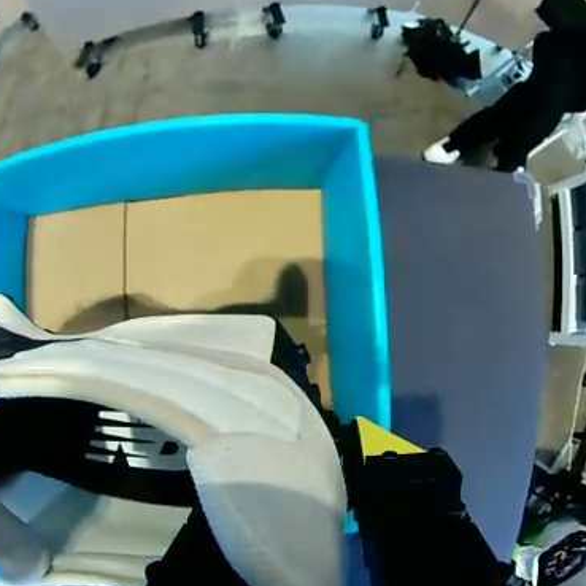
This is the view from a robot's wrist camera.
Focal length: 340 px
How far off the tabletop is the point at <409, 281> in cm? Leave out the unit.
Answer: 0.0
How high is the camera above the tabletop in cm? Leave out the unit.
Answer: 34.4
